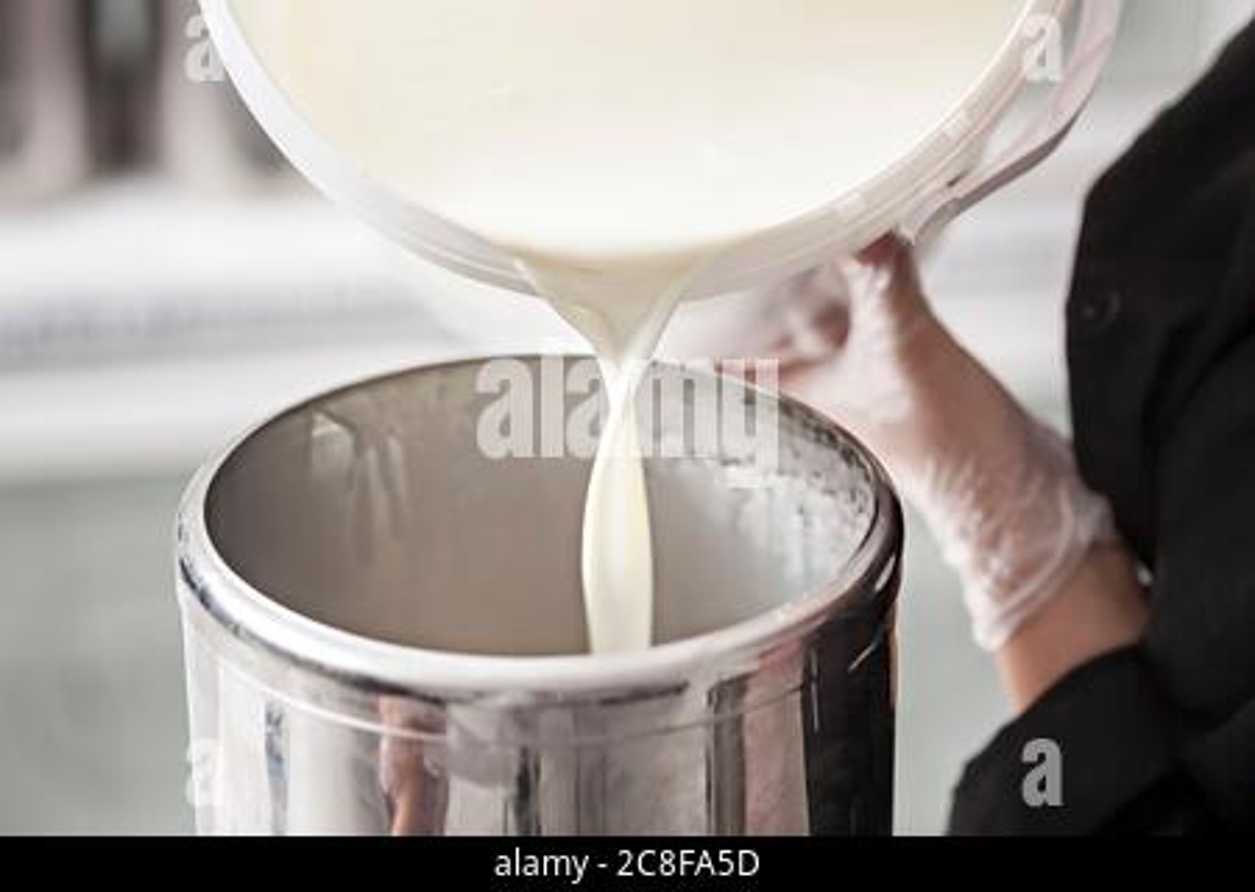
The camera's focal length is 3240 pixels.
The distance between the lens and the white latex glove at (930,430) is 136.5 centimeters.
